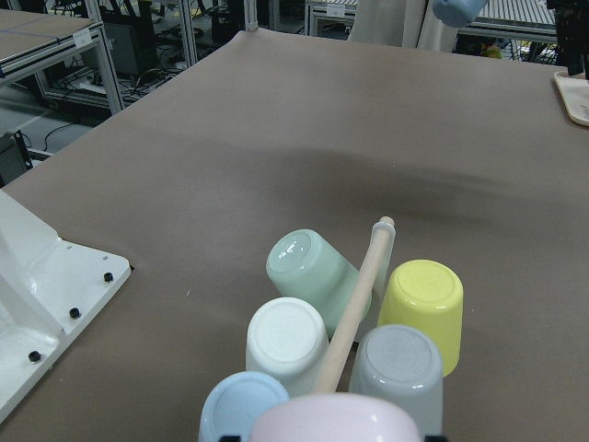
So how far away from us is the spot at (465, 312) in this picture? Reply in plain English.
The distance between the lens and the spot at (465, 312) is 52.1 centimeters.
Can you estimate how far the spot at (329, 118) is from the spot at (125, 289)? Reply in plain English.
A string stretched from the spot at (125, 289) to the spot at (329, 118) would measure 57.1 centimeters.
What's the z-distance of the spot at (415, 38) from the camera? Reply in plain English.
The z-distance from the camera to the spot at (415, 38) is 174.3 centimeters.
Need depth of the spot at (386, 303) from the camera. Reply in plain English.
The spot at (386, 303) appears at a camera distance of 35.3 centimeters.
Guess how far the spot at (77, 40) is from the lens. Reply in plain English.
The distance from the camera to the spot at (77, 40) is 152.0 centimeters.
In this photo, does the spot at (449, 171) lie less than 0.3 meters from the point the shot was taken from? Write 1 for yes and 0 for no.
0
